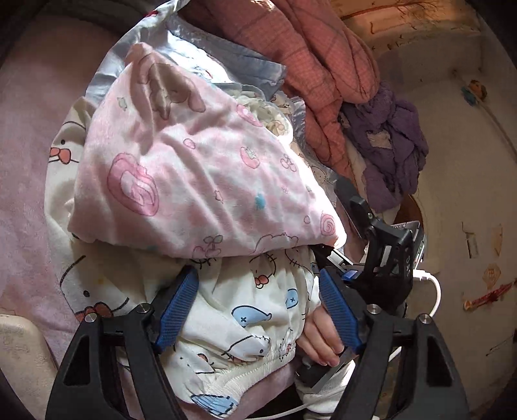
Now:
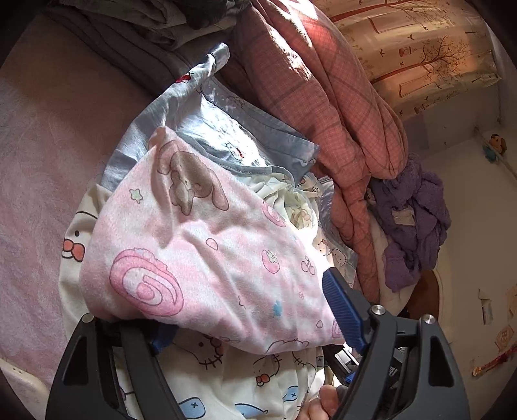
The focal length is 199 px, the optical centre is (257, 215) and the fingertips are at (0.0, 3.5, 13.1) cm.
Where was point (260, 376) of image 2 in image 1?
[258, 277]
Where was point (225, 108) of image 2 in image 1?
[191, 40]
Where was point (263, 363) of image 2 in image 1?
[258, 263]
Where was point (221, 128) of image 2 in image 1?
[189, 55]
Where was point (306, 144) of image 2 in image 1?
[273, 66]
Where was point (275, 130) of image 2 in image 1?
[242, 56]
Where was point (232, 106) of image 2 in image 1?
[198, 39]
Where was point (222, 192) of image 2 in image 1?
[199, 96]
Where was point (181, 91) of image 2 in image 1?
[151, 23]
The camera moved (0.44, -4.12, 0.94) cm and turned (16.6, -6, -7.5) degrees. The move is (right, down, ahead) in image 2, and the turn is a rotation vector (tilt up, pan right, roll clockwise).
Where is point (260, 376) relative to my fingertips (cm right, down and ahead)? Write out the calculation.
Match in image 1: (258, 277)
Lens distortion: too large to triangulate
Depth: about 12.8 cm
Right of the camera: about 0.3 cm
Down from the camera: about 13.6 cm
Offset = (right, down, depth) - fingertips = (0.3, 13.6, 12.8) - (0.0, 3.5, 13.1) = (0.3, 10.1, -0.3) cm
If I closed now, would that point be between the fingertips? no
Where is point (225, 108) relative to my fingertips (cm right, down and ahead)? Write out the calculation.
Match in image 1: (191, 40)
Lens distortion: too large to triangulate
Depth: about 24.9 cm
Right of the camera: about -4.5 cm
Down from the camera: about -15.2 cm
Offset = (right, down, depth) - fingertips = (-4.5, -15.2, 24.9) - (0.0, 3.5, 13.1) = (-4.5, -18.7, 11.8) cm
If I closed now, would that point be between the fingertips? no
